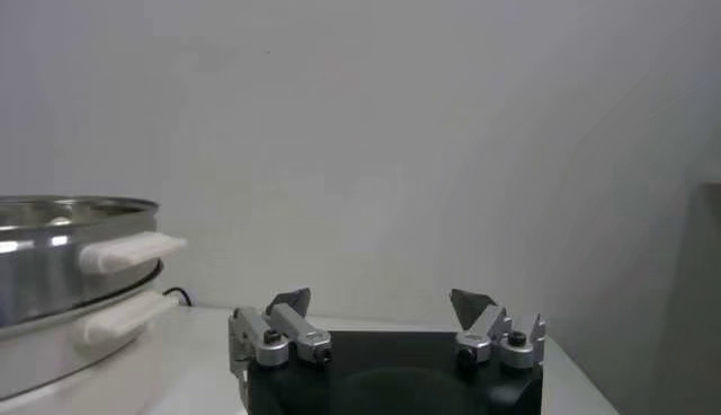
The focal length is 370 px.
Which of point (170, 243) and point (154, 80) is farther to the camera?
point (154, 80)

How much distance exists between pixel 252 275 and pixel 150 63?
0.421 m

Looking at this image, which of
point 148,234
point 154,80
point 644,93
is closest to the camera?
point 148,234

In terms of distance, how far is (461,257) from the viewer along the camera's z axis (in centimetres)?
62.5

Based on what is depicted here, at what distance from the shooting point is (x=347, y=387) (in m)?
0.126

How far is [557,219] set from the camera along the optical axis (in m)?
0.598

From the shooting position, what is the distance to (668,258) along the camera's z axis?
0.585 m

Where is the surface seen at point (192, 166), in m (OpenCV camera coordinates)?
(-0.312, -0.077, 0.665)

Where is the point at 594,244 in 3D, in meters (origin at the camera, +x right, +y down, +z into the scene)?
(0.373, 0.057, 0.596)

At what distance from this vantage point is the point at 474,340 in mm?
150

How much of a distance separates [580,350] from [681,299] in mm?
174

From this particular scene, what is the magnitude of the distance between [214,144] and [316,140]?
0.186 m

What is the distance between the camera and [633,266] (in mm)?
593

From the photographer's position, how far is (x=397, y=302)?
2.126ft

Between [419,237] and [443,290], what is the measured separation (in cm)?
10.1

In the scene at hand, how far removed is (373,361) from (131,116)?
0.716m

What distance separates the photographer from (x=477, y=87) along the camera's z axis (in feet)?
1.921

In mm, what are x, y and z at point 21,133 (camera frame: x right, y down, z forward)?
(-656, -144, 701)

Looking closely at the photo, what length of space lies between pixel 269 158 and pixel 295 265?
195 millimetres

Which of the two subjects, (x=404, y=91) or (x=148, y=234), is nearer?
(x=148, y=234)

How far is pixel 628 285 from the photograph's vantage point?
0.598 meters

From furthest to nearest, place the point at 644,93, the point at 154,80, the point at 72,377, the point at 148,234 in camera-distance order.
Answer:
the point at 154,80, the point at 644,93, the point at 148,234, the point at 72,377

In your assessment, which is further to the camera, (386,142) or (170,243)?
(386,142)
